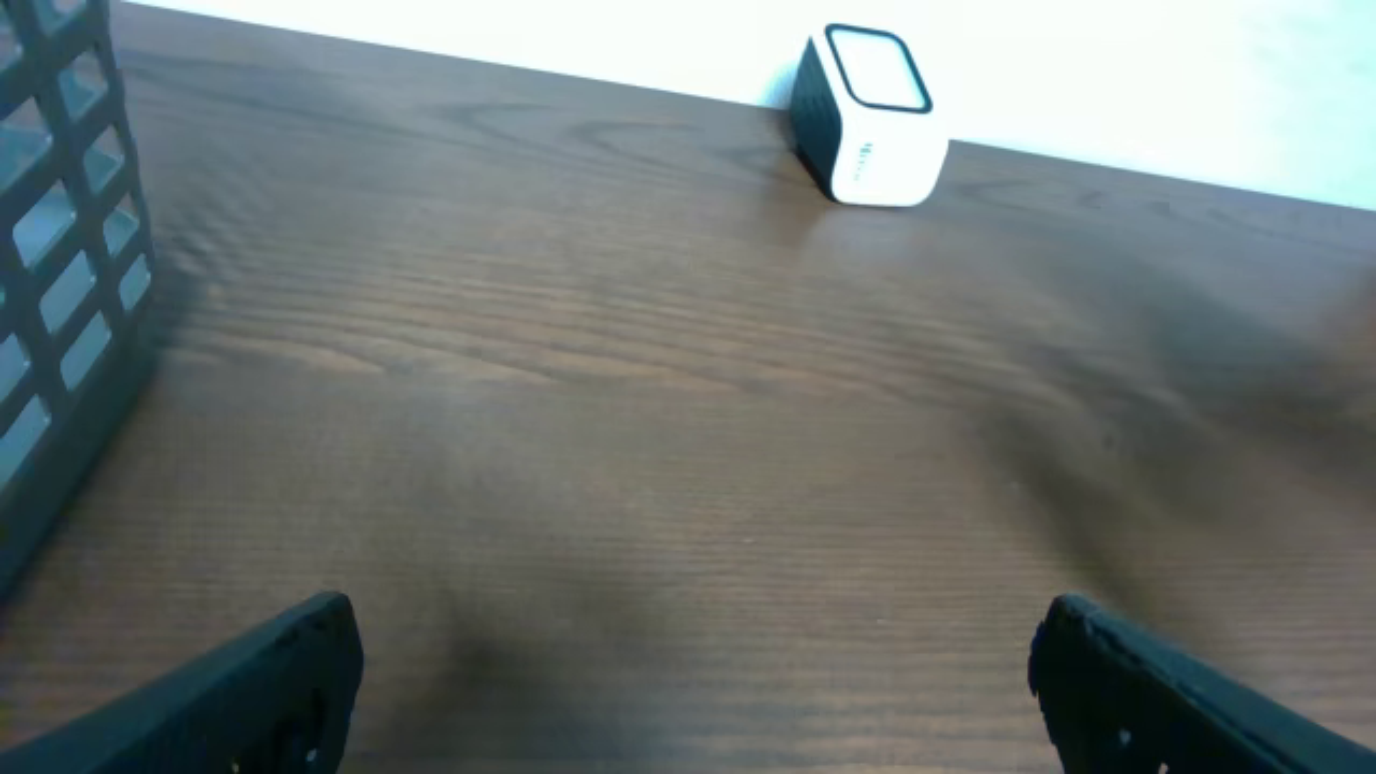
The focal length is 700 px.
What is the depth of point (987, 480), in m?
0.336
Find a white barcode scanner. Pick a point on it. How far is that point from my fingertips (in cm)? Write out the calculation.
Where the fingertips would meet: pixel (686, 636), depth ≈ 9.5 cm
White barcode scanner: pixel (867, 127), depth ≈ 46.4 cm
Ahead = object depth − fingertip depth = 46.4 − 9.5 = 36.9 cm
Right of the fingertips ≈ 11.7 cm
Down from the fingertips ≈ -20.8 cm
Total distance = √(ahead² + right² + down²) = √(36.9² + 11.7² + (-20.8)²) = 43.9 cm
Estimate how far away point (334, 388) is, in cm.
29.0
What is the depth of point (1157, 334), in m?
0.474
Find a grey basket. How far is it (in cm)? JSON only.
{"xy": [74, 211], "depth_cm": 19.3}
